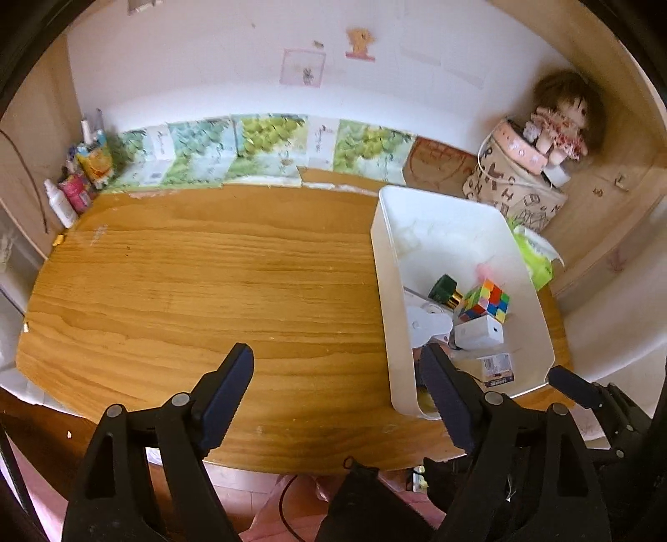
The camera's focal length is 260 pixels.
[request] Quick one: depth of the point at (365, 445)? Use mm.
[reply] ~259 millimetres
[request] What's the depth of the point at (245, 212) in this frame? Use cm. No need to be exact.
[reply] ~41 centimetres
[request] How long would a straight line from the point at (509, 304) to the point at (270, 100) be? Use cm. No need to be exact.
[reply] ~55 centimetres
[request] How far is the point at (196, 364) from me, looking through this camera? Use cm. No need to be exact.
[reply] ~28 centimetres
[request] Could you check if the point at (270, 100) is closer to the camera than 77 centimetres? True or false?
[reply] true
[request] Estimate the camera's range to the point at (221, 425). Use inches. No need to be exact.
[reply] ~3 inches
